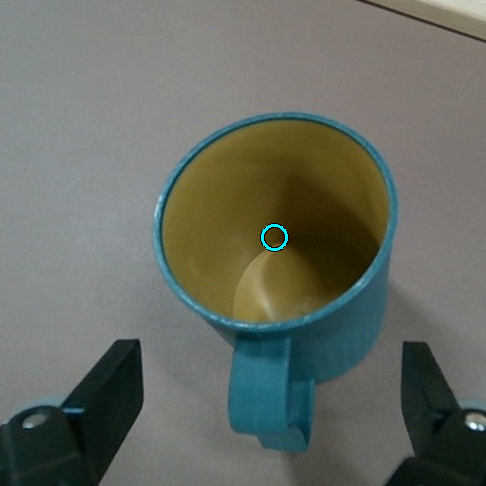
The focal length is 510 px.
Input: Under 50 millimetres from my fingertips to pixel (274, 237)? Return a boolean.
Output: False
